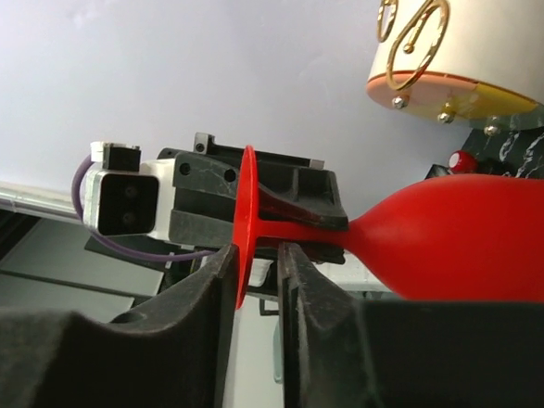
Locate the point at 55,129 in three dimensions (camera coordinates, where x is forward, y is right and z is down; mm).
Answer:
(714, -424, -146)

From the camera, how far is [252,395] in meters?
2.644

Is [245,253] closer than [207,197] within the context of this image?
Yes

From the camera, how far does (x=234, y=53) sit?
0.636 m

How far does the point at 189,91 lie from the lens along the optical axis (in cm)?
67.2

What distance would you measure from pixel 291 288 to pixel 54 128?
2.536 feet

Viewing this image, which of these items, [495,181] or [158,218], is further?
[158,218]

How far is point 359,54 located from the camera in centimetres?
63.2

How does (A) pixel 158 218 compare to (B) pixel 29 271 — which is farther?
(B) pixel 29 271

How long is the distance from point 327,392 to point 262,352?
3.069 metres

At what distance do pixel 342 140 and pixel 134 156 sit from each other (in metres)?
0.532

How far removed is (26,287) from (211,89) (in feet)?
10.934

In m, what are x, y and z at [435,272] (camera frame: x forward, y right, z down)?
(0.160, 0.073, 0.030)

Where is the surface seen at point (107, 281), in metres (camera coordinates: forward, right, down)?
(3.293, -1.490, 0.699)

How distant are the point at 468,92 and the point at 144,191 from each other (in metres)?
0.372

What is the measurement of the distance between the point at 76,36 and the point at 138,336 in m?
0.728

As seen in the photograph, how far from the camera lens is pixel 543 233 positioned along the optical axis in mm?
156

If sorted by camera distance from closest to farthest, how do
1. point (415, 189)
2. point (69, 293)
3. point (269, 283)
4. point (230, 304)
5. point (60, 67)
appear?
point (230, 304) < point (415, 189) < point (269, 283) < point (60, 67) < point (69, 293)

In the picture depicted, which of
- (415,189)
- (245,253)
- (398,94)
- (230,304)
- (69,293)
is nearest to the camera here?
(230,304)

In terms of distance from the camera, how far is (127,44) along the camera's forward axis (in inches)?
24.82

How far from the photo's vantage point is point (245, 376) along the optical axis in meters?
2.742

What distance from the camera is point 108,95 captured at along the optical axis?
677 millimetres

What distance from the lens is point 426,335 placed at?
0.032 metres
